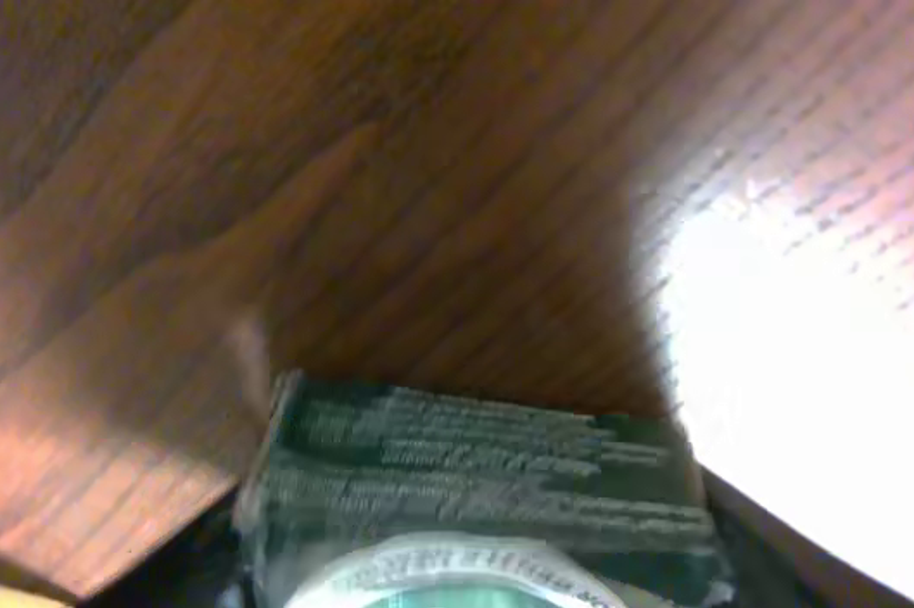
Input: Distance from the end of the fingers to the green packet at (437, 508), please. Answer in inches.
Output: Roughly 1.2 inches
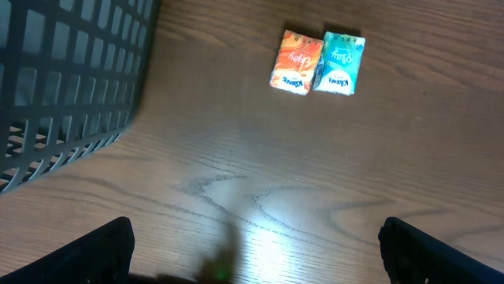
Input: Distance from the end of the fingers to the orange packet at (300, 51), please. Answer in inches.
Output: Roughly 11.4 inches
